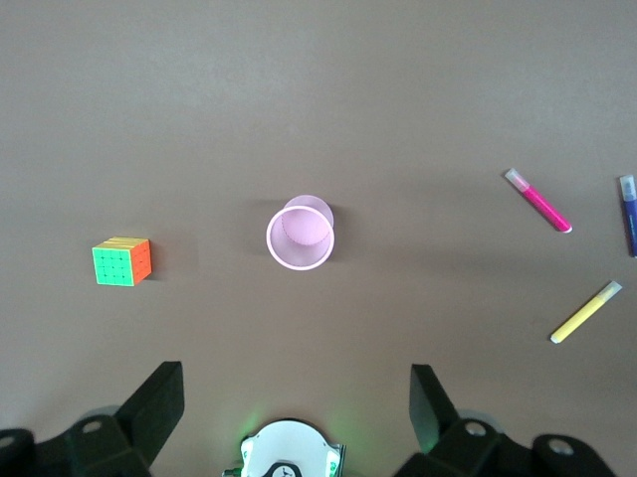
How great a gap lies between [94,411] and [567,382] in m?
0.868

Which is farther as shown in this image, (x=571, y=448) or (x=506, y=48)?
(x=506, y=48)

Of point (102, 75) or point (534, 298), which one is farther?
point (534, 298)

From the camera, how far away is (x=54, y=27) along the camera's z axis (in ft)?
1.778

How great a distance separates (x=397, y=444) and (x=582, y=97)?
25.34 inches

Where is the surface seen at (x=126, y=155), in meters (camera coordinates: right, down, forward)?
(-0.299, -0.134, 0.589)

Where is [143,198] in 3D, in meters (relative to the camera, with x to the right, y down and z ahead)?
(-0.281, -0.070, 0.607)

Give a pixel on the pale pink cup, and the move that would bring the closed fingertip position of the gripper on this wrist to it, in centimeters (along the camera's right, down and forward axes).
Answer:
(271,239), offset (-5.7, -6.6, 35.2)

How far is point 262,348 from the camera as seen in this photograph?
67.2 centimetres

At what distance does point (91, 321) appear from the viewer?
0.678 meters

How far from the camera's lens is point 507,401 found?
2.201 feet

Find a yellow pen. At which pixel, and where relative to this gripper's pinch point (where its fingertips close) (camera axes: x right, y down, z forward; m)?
[586, 311], offset (0.432, 0.047, 0.443)

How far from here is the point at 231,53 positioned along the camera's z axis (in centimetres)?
53.7

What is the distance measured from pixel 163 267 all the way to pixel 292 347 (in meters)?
0.255

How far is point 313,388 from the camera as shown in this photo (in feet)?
2.261

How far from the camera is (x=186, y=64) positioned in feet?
1.789

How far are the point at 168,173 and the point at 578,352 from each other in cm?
72.5

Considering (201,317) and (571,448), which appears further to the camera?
(201,317)

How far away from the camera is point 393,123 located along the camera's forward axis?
0.551 meters

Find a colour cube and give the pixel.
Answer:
(122, 260)

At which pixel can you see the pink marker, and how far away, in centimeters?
(537, 201), 56.1 centimeters
